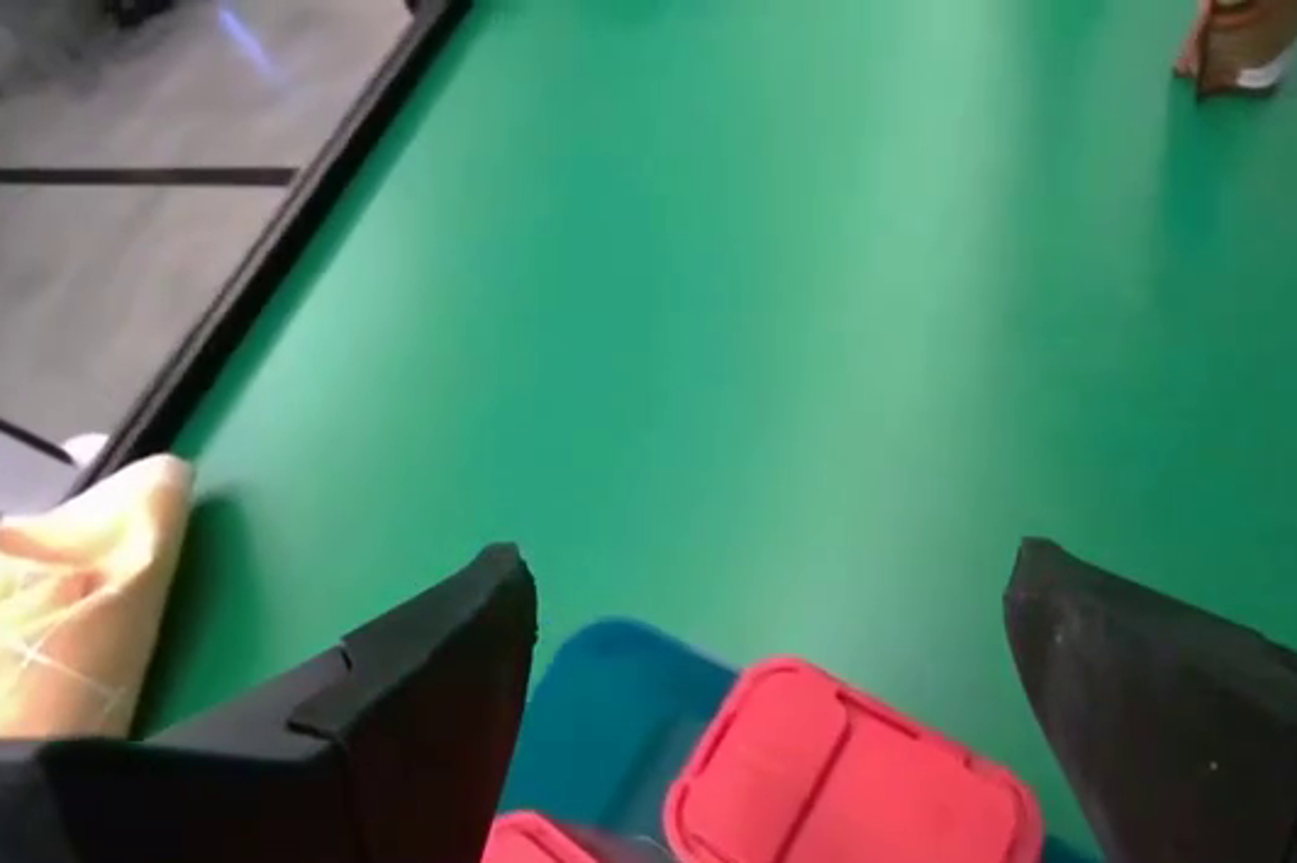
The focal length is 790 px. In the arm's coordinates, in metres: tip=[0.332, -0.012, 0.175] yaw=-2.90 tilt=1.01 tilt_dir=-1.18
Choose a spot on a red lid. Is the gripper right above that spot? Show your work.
Red lid: pixel (827, 791)
Going straight down, the gripper lands at: (820, 728)
Offset right in the picture ~ 0.000 m
Offset up in the picture ~ -0.011 m
Picture right, in the arm's axes = (cos(yaw), sin(yaw)) = (cos(-2.90), sin(-2.90)) = (-0.971, -0.239)
Picture up, in the arm's axes = (-sin(yaw), cos(yaw)) = (0.239, -0.971)
Move = offset right * picture right + offset up * picture up = 0.000 * (-0.971, -0.239) + (-0.011) * (0.239, -0.971) = (-0.003, 0.011) m
New position = tip + move = (0.332, -0.012) + (-0.003, 0.011) = (0.329, -0.001) m
Distance to move = sqrt((-0.003)**2 + 0.011**2) = 0.011 m
Lined up (within 0.02 m)? 0.011 < 0.02, so yes
